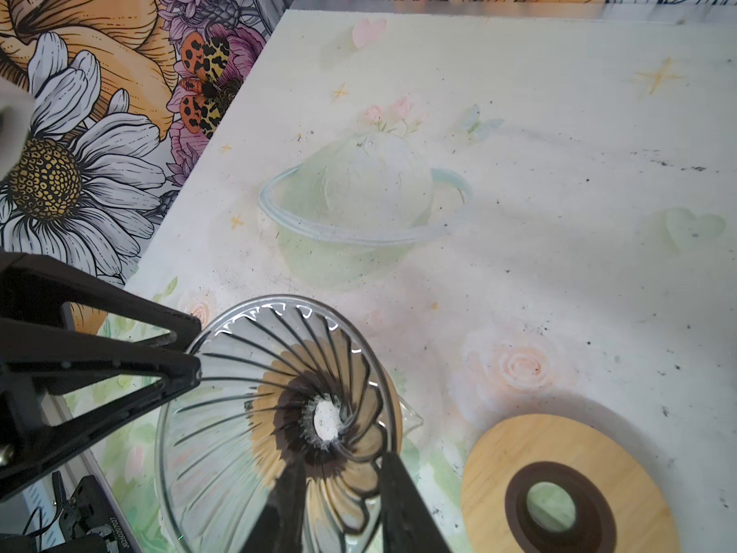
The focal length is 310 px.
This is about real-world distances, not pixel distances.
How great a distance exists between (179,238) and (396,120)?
1.164 ft

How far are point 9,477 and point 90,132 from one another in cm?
49.4

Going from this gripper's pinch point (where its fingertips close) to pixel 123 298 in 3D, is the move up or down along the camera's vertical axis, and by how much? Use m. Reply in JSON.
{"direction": "up", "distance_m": 0.045}

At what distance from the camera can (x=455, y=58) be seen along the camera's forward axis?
385mm

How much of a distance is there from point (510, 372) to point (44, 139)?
612 mm

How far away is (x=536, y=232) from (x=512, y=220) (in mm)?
22

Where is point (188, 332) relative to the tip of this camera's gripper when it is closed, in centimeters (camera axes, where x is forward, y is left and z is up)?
(6.6, 8.8, 2.7)

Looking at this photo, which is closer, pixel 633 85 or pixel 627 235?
pixel 627 235

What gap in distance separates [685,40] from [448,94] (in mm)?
195

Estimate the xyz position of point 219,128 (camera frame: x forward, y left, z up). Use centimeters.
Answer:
(50.4, 24.8, 22.7)

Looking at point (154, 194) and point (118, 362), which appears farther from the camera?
point (154, 194)

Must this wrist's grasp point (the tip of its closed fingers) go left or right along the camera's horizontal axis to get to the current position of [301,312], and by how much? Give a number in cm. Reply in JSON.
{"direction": "left", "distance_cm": 2.1}

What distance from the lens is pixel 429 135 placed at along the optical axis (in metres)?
0.36

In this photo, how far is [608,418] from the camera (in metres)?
0.24

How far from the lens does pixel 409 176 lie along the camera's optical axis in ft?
1.17

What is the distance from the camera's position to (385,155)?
14.84 inches

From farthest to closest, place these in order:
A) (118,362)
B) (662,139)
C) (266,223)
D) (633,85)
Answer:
(266,223)
(633,85)
(662,139)
(118,362)

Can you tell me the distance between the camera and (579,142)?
30.8 centimetres

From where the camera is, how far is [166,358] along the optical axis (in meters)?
0.13

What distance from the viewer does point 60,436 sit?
11.3cm

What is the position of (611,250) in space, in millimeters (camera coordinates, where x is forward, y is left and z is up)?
(272, -197, 19)

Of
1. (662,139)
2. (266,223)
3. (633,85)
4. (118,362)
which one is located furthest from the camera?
(266,223)

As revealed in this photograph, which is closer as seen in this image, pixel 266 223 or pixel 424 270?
pixel 424 270

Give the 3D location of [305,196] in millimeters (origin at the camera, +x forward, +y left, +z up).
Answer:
(400, 84, 96)

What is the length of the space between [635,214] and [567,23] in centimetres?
21.1

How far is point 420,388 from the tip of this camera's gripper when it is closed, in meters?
0.20

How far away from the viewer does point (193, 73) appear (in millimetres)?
506
